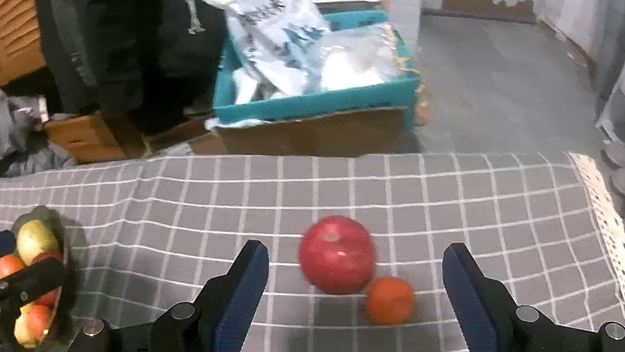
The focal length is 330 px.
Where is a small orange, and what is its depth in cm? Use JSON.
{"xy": [389, 303], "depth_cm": 25.6}
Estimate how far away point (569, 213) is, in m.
0.318
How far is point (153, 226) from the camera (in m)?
0.320
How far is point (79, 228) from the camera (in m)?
0.331
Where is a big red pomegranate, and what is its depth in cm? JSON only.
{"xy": [337, 254], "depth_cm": 26.1}
